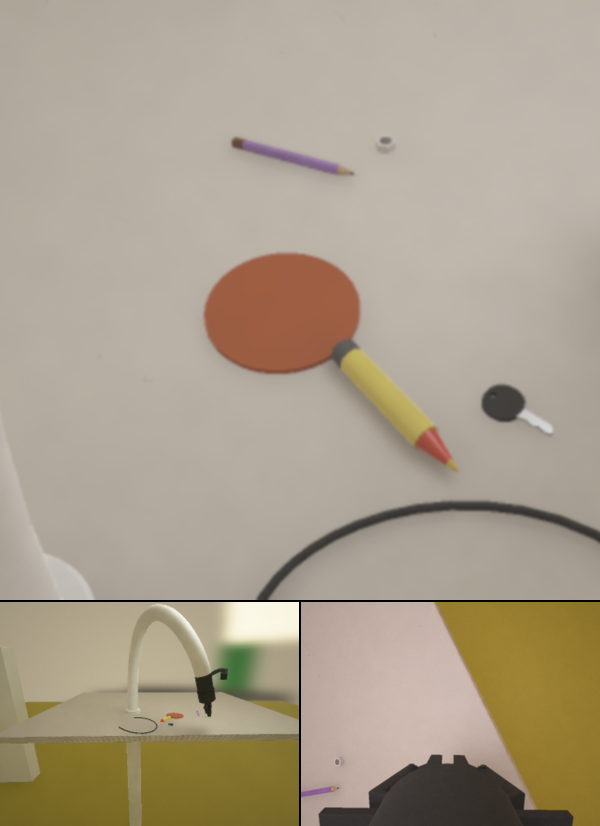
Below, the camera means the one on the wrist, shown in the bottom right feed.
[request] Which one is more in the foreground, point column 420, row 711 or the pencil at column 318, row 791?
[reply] point column 420, row 711
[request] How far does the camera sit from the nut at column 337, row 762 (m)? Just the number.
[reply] 0.297
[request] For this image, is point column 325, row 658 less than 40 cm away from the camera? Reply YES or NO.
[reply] YES
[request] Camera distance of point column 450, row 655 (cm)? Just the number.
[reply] 24.8
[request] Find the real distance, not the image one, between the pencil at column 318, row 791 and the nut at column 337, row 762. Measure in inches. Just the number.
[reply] 2.2
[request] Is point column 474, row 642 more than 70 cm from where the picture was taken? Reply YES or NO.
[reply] YES
